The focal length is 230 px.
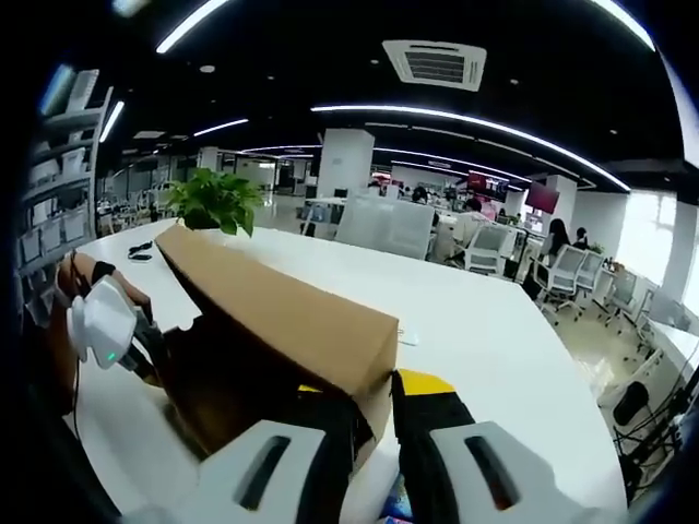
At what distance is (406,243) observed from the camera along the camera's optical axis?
3.591ft

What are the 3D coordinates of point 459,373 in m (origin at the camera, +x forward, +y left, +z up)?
(0.373, -0.176, -0.201)

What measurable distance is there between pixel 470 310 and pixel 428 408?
620 millimetres

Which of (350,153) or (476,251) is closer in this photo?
(476,251)

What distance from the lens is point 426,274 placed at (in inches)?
33.51

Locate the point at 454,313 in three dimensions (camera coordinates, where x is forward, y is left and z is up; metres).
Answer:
(0.592, -0.246, -0.130)

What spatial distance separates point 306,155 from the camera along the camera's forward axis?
17.433 feet

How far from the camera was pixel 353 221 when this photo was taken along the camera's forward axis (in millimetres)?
1177

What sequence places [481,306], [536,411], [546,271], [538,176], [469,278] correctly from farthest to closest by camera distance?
1. [538,176]
2. [546,271]
3. [469,278]
4. [481,306]
5. [536,411]

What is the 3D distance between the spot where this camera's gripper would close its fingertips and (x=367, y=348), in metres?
0.05

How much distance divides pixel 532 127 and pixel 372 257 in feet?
12.69

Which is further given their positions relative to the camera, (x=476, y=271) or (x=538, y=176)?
(x=538, y=176)

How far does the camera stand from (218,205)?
1.953 feet

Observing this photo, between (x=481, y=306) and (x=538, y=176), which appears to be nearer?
(x=481, y=306)

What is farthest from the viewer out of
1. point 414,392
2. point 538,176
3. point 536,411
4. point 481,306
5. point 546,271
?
point 538,176

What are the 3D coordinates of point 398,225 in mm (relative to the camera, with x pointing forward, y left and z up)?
(1107, -160, 200)

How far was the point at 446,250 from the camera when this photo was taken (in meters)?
2.71

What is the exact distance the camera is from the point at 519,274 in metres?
3.00

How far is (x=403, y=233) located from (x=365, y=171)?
16.047 feet

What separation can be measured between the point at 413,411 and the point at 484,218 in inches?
106.18

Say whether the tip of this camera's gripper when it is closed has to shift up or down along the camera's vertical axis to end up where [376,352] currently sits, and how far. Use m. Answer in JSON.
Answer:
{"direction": "up", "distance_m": 0.021}

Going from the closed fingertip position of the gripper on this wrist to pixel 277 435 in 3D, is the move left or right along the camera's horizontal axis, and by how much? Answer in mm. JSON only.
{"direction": "left", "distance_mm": 38}

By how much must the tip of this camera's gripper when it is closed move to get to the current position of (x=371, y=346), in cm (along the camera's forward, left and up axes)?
(-3.9, 0.9, 2.3)

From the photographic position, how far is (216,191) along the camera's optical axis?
0.58m

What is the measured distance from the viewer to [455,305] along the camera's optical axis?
0.64 metres

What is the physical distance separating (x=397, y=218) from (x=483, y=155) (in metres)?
5.36

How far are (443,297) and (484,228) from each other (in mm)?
1928
